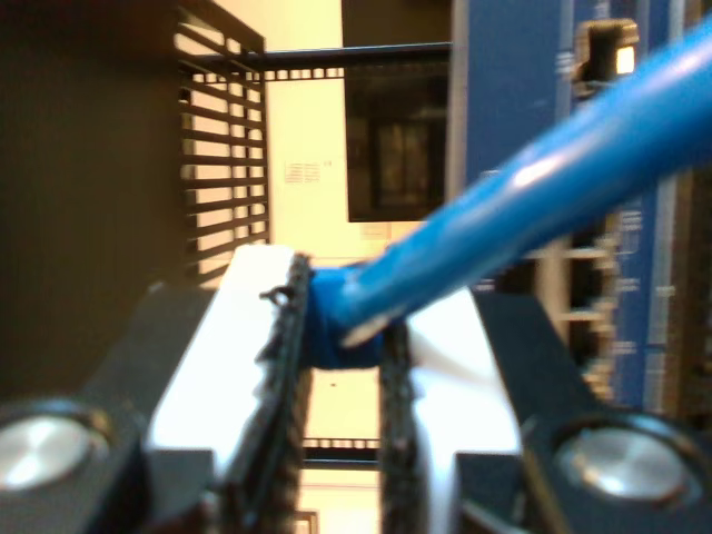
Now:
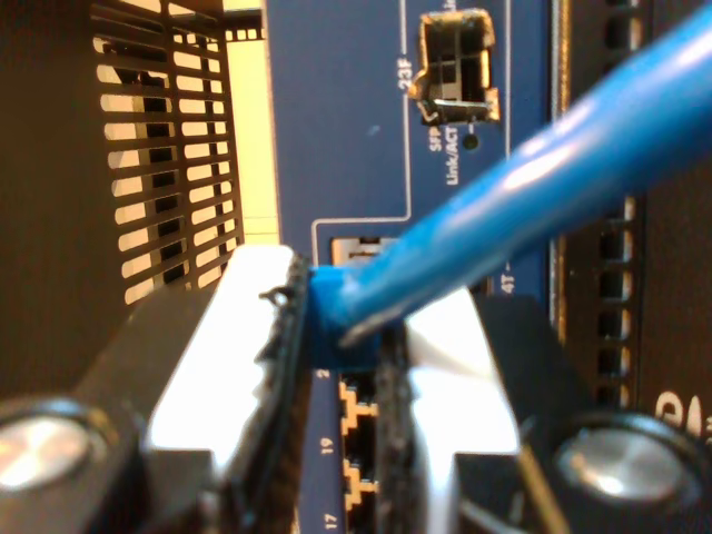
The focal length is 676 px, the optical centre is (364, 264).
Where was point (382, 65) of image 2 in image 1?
[553, 55]
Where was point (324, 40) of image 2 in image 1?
[511, 37]
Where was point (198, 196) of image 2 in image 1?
[242, 213]
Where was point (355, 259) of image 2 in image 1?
hidden
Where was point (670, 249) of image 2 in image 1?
out of view
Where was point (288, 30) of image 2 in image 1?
[485, 30]
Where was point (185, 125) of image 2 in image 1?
[235, 147]
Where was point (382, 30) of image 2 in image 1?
[555, 31]
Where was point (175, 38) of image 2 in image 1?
[230, 69]
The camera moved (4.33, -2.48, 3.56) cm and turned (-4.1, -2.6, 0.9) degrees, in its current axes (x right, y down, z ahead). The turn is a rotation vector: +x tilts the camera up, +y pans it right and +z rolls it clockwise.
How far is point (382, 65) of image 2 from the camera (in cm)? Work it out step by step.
Match in image 1: (553, 55)
Lens distortion: small
Corrected for the turn = (553, 55) rotated by (4.1, 2.6, -0.9) degrees = (588, -6)
Shift in x = 588 - 382 = 206 px
Pixels from centre = 588 - 364 = 224 px
Depth = (focal length * move right - pixels from centre * move ahead) / shift = (676 * 4.33 - 224 * 3.56) / 206 = (2927.08 - 797.44) / 206 = 2129.64 / 206 = 10.3 cm
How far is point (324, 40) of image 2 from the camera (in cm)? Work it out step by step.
Match in image 1: (511, 37)
Lens distortion: small
Corrected for the turn = (511, 37) rotated by (4.1, 2.6, -0.9) degrees = (544, -24)
Shift in x = 544 - 324 = 220 px
Pixels from centre = 544 - 364 = 180 px
Depth = (focal length * move right - pixels from centre * move ahead) / shift = (676 * 4.33 - 180 * 3.56) / 220 = (2927.08 - 640.8) / 220 = 2286.28 / 220 = 10.4 cm
